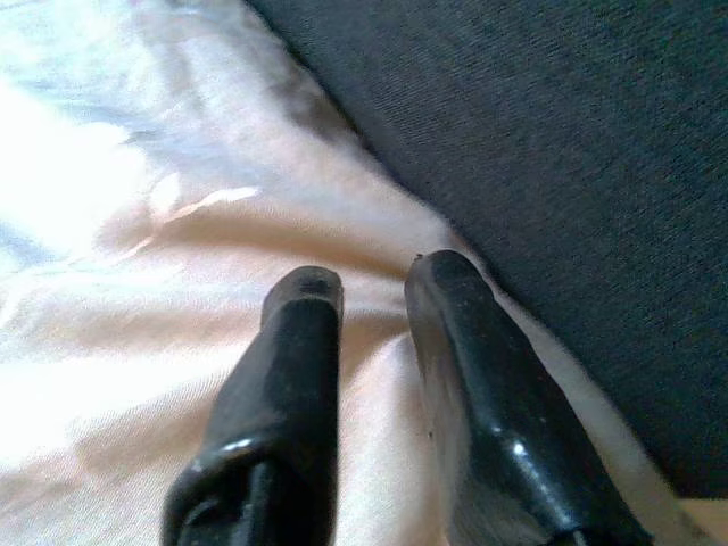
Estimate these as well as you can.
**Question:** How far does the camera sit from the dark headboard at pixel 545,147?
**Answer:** 11.6 cm

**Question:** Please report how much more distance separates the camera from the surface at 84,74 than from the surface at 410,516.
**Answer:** 8.0 cm

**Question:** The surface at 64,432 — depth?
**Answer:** 9.8 cm

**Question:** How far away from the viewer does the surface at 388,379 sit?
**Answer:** 10.8 cm

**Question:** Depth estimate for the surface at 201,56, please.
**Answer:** 17.3 cm

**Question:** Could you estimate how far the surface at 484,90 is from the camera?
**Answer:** 12.2 cm

